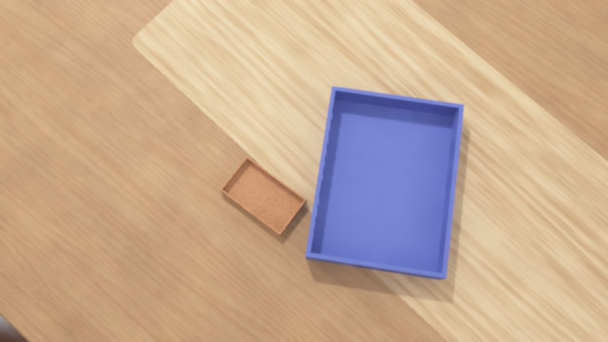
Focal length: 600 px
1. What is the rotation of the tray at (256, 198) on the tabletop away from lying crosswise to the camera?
37°.
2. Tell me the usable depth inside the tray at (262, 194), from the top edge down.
9 mm.
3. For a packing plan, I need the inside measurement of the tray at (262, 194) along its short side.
37 mm.
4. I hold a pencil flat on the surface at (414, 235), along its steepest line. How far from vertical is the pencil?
90°.
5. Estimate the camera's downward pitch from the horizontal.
77°.
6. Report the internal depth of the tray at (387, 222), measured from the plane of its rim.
25 mm.
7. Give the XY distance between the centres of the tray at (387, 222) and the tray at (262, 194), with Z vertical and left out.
113 mm.
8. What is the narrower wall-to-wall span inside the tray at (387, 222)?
115 mm.
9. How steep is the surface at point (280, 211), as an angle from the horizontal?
0°.
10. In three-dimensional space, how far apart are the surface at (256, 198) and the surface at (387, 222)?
123 mm.
